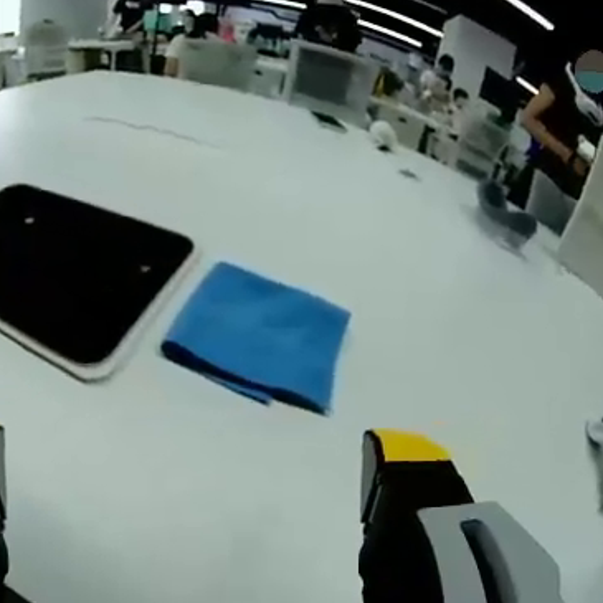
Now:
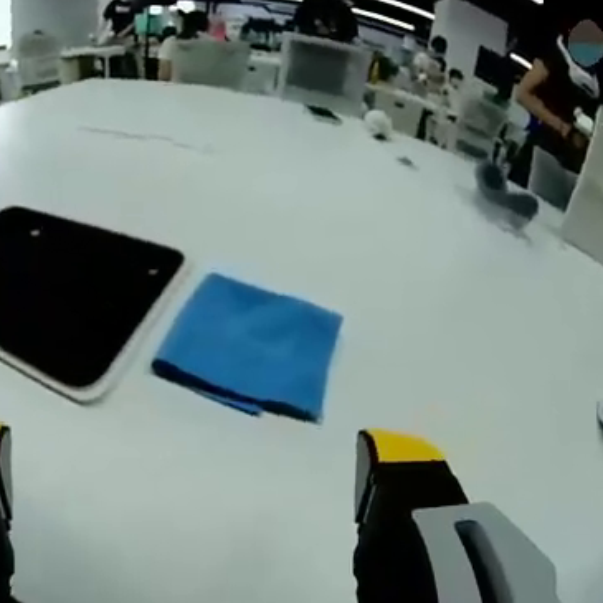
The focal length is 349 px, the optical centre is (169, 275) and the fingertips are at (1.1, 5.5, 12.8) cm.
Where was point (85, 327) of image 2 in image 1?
[92, 305]
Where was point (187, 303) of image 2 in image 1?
[196, 289]
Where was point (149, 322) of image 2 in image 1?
[158, 305]
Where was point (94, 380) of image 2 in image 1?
[102, 358]
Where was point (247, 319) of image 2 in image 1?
[257, 308]
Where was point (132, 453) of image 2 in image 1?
[139, 436]
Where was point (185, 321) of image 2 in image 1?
[195, 306]
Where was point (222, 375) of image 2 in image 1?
[232, 361]
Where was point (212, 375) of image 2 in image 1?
[222, 361]
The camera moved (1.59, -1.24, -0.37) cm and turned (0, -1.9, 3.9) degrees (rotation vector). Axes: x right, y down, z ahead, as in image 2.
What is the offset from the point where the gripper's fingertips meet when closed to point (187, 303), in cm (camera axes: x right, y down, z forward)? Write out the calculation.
Same point in image 1: (196, 289)
Lens distortion: small
Without the rotation = (196, 289) rotated by (0, 1.9, -3.9) degrees = (209, 287)
Parallax in x = 209 - 187 = 22 px
Pixels from centre = 209 - 169 = 40 px
Depth = (focal length * move right - pixels from centre * move ahead) / parallax = (349 * 1.59 - 40 * (-0.37)) / 22 = (554.91 - (-14.8)) / 22 = 569.71 / 22 = 25.9 cm
Right of the camera = (x - centre x) * depth / focal length = (187 - 169) * 25.9 / 349 = 1.3 cm
Down from the camera = (y - centre y) * depth / focal length = (303 - 275) * 25.9 / 349 = 2.1 cm
Offset = (right, down, depth) - fingertips = (1.3, 2.1, 25.9) - (1.1, 5.5, 12.8) = (0.2, -3.4, 13.1) cm
Between the fingers? no
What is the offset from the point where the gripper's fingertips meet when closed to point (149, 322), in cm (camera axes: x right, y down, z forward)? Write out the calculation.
Same point in image 1: (158, 305)
Lens distortion: small
Without the rotation = (158, 305) rotated by (0, 1.9, -3.9) degrees = (172, 305)
Parallax in x = 172 - 149 = 23 px
Pixels from centre = 172 - 169 = 3 px
Depth = (focal length * move right - pixels from centre * move ahead) / parallax = (349 * 1.59 - 3 * (-0.37)) / 23 = (554.91 - (-1.11)) / 23 = 556.02 / 23 = 24.2 cm
Right of the camera = (x - centre x) * depth / focal length = (149 - 169) * 24.2 / 349 = -1.4 cm
Down from the camera = (y - centre y) * depth / focal length = (322 - 275) * 24.2 / 349 = 3.3 cm
Offset = (right, down, depth) - fingertips = (-1.4, 3.3, 24.2) - (1.1, 5.5, 12.8) = (-2.5, -2.2, 11.4) cm
Between the fingers? no
